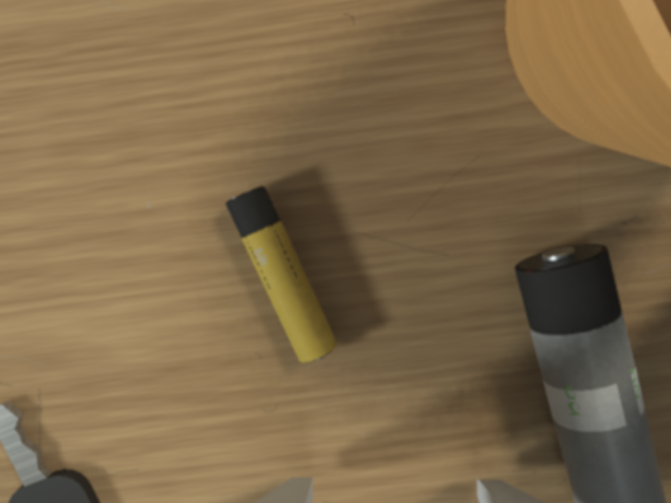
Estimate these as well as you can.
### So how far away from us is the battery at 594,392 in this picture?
About 12.5 centimeters

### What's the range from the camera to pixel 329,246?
About 14.2 centimeters

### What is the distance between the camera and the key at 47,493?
About 14.9 centimeters

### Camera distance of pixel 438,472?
About 15.0 centimeters

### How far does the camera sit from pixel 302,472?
About 15.1 centimeters

